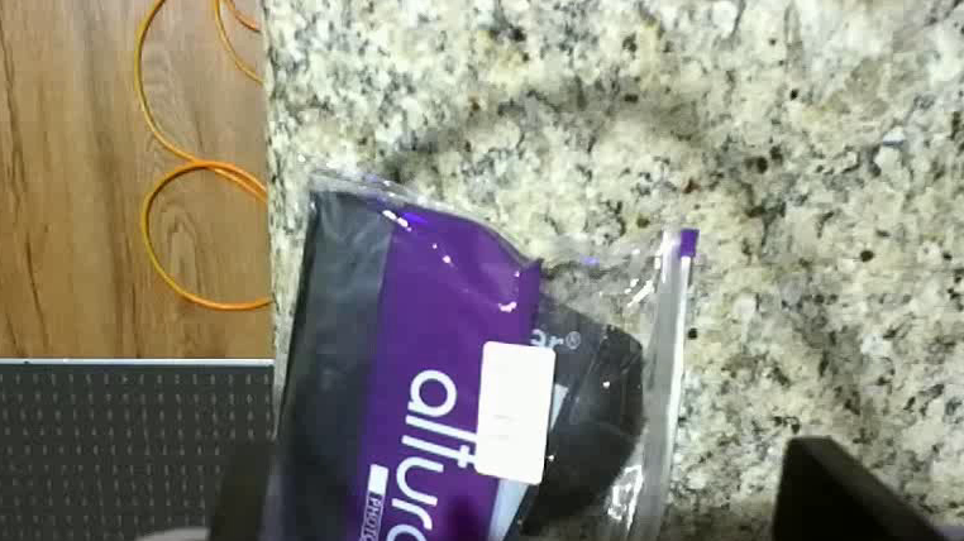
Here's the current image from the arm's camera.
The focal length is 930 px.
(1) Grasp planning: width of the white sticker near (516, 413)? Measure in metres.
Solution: A gripper closing on the white sticker near (516, 413) needs an opening of about 0.026 m.
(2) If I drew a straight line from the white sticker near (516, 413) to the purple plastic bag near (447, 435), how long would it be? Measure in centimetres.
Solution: The distance from the white sticker near (516, 413) to the purple plastic bag near (447, 435) is 2.8 cm.
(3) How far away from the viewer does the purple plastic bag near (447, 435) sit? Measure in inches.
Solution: From the lens, the purple plastic bag near (447, 435) is about 13.8 in away.
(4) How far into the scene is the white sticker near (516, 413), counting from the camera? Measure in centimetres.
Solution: The distance from the camera to the white sticker near (516, 413) is 33.9 cm.
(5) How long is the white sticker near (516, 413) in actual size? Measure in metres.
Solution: Along its longest axis, the white sticker near (516, 413) measures 0.051 m.
